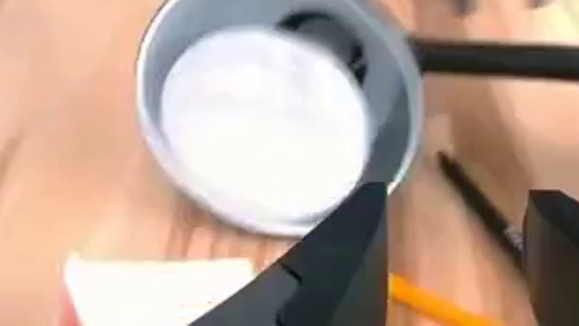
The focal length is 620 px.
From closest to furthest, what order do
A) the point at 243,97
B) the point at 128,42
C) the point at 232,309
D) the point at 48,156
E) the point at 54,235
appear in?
the point at 232,309, the point at 243,97, the point at 54,235, the point at 48,156, the point at 128,42

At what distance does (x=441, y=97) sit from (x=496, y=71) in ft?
0.171

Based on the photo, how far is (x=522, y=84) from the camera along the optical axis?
0.373 metres

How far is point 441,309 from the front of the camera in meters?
0.263

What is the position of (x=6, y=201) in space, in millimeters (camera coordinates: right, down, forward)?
(-133, 17, 328)

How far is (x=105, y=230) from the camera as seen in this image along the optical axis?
1.021ft

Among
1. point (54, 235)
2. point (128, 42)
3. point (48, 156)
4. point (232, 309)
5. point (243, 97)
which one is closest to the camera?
point (232, 309)

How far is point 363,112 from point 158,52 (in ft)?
0.295

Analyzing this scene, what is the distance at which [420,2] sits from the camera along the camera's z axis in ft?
1.489

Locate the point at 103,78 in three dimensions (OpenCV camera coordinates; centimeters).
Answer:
(-11.0, -5.3, 39.7)

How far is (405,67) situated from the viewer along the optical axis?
0.252 meters

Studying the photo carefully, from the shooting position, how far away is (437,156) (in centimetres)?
33.0

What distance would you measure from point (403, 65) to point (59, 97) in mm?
223

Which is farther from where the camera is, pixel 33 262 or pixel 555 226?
pixel 33 262

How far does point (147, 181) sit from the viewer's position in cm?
33.3

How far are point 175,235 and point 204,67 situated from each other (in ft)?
0.270

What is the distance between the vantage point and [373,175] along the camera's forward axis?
273 mm

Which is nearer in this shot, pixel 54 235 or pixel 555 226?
pixel 555 226

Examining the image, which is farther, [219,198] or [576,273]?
[219,198]

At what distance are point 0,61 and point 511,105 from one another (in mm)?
317

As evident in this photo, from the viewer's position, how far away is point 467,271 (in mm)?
278

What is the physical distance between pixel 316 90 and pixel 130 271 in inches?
4.18

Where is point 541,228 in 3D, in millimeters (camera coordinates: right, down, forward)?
(37, 10, 87)
